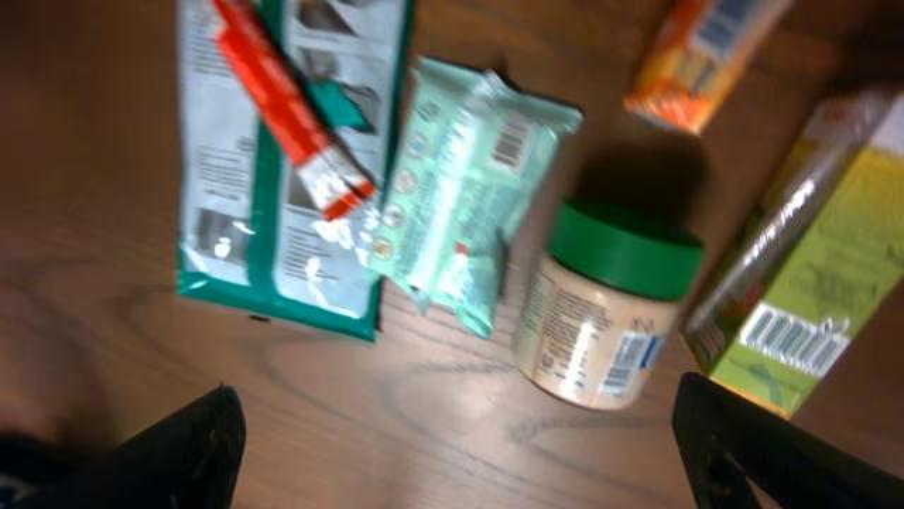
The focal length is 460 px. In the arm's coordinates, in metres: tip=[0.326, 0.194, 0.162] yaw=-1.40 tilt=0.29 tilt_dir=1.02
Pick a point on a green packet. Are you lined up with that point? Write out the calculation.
Green packet: pixel (475, 154)
Going straight down, the gripper lands at: (515, 244)
Gap right in the image: about -0.019 m
Gap up in the image: about 0.050 m
Image right, in the arm's axes = (cos(yaw), sin(yaw)) = (cos(-1.40), sin(-1.40)) = (0.170, -0.985)
Image up, in the arm's axes = (-sin(yaw), cos(yaw)) = (0.985, 0.170)
Move = gap right * image right + gap up * image up = -0.019 * (0.170, -0.985) + 0.050 * (0.985, 0.170) = (0.046, 0.027) m
Goal = tip + move = (0.326, 0.194) + (0.046, 0.027) = (0.372, 0.221) m
Length of the move = sqrt(0.046^2 + 0.027^2) = 0.053 m
Lined up (within 0.02 m)? 0.053 >= 0.02, so no
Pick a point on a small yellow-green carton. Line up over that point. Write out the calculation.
Small yellow-green carton: pixel (811, 273)
Going straight down, the gripper lands at: (515, 244)
Gap right in the image: about 0.119 m
Gap up in the image: about 0.008 m (as if seen from straight overhead; perspective puts the point's pixel below the landing spot)
Image right, in the arm's axes = (cos(yaw), sin(yaw)) = (cos(-1.40), sin(-1.40)) = (0.170, -0.985)
Image up, in the arm's axes = (-sin(yaw), cos(yaw)) = (0.985, 0.170)
Move = gap right * image right + gap up * image up = 0.119 * (0.170, -0.985) + 0.008 * (0.985, 0.170) = (0.028, -0.116) m
Goal = tip + move = (0.326, 0.194) + (0.028, -0.116) = (0.354, 0.078) m
Length of the move = sqrt(0.028^2 + (-0.116)^2) = 0.119 m
Lined up to begin with (within 0.02 m)? 0.119 >= 0.02, so no
